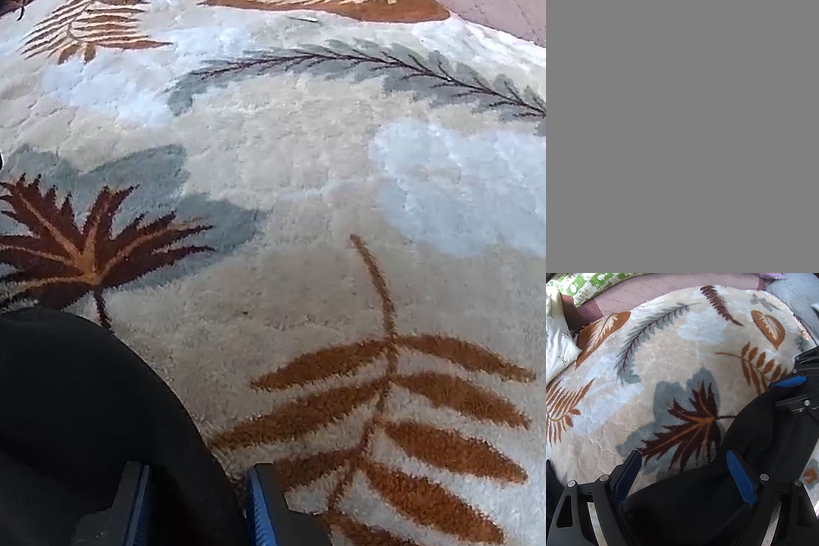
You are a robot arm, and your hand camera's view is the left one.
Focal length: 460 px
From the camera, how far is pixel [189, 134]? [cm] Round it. That's 21 centimeters.
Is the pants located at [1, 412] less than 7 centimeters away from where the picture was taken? No
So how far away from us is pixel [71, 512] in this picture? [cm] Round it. Depth: 11 centimeters.
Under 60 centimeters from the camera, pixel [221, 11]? Yes
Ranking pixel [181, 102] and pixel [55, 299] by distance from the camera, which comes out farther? Pixel [181, 102], it's more distant.
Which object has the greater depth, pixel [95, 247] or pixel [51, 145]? pixel [51, 145]
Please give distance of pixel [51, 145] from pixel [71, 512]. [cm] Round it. Straight line: 19 centimeters.
